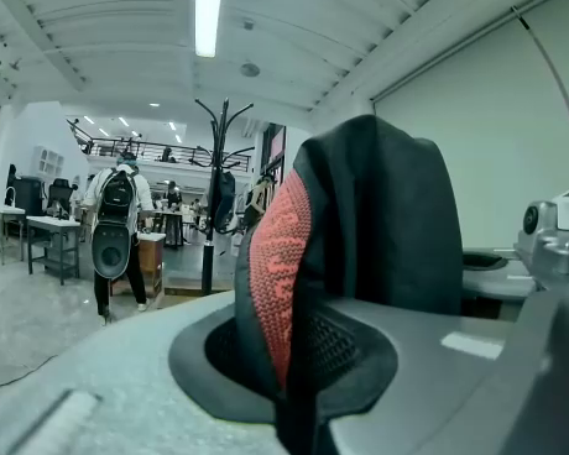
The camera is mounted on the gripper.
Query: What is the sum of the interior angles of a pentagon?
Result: The interior angles of a simple pentagon sum to 540 degrees.
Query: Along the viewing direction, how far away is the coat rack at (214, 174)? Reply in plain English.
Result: 3 feet from the camera.
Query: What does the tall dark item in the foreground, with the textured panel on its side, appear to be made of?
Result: It appears to be made mostly of fabric.
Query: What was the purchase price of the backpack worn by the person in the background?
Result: The photo cannot show its price.
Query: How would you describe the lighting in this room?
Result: Bright, with overhead artificial lights.
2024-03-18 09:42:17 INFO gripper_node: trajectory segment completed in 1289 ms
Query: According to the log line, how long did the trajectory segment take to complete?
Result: 1289 ms
